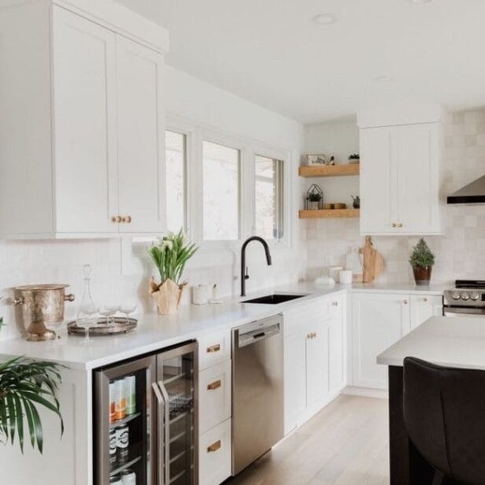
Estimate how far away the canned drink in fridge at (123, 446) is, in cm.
227.9
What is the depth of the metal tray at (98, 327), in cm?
254.7
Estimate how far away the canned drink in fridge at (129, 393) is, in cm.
228.5
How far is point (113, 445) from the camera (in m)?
2.234
